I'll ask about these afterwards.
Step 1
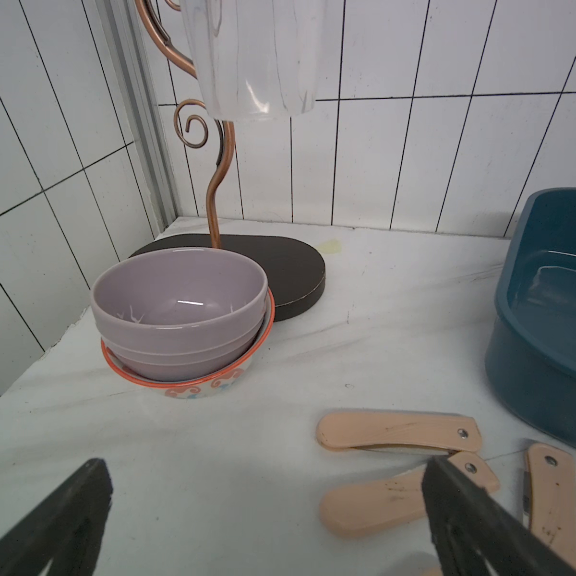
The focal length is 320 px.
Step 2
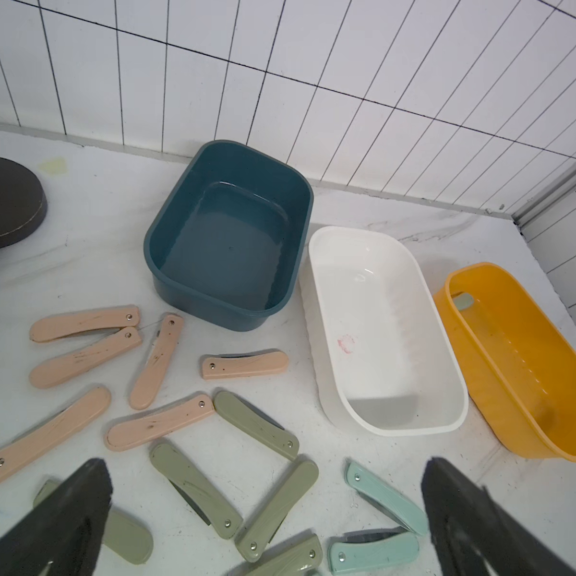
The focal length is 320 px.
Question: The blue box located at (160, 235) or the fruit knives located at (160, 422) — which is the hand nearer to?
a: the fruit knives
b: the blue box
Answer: a

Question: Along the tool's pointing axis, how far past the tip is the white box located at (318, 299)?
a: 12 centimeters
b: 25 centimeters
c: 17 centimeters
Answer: b

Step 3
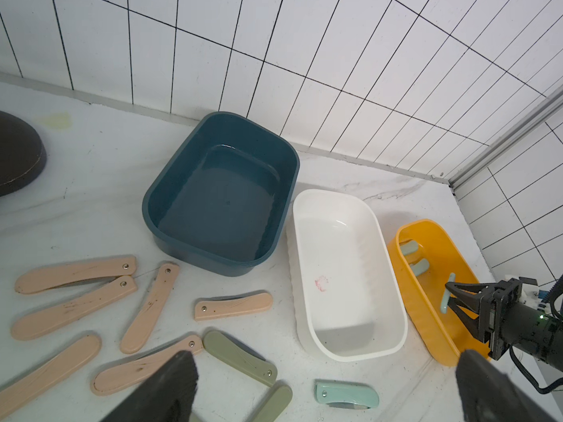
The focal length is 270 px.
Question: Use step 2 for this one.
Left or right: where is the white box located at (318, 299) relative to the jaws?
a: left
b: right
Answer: b

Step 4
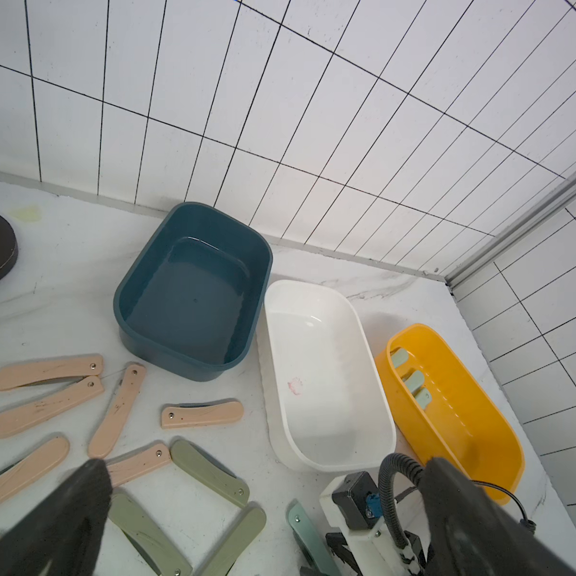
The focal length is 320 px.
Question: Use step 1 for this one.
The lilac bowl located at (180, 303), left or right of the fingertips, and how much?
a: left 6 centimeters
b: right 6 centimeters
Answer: a

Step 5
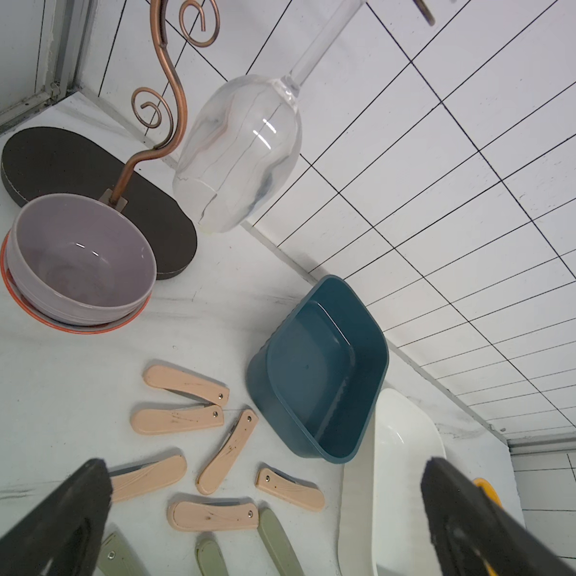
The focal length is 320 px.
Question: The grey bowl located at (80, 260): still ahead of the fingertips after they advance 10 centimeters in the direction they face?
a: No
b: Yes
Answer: b

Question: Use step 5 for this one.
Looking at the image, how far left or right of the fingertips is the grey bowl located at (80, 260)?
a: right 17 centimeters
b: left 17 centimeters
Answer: b

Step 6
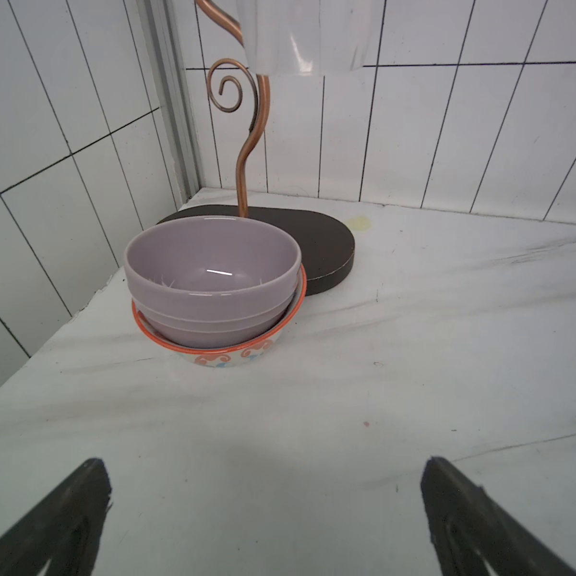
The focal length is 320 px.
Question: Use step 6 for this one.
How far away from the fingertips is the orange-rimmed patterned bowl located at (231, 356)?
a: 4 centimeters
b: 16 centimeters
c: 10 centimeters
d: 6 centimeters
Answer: c

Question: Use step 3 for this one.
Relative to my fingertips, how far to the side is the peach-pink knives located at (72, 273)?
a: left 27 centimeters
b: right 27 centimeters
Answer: a

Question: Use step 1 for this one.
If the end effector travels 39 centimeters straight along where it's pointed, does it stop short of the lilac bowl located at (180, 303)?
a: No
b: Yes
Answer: a

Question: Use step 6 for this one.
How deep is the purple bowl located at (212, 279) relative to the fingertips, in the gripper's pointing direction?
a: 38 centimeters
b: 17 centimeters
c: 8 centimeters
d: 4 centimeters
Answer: b

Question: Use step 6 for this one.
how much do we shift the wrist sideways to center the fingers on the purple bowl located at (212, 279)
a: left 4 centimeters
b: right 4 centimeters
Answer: a

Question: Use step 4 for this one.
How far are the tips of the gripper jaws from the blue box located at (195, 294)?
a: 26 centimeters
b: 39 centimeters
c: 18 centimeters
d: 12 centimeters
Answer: b

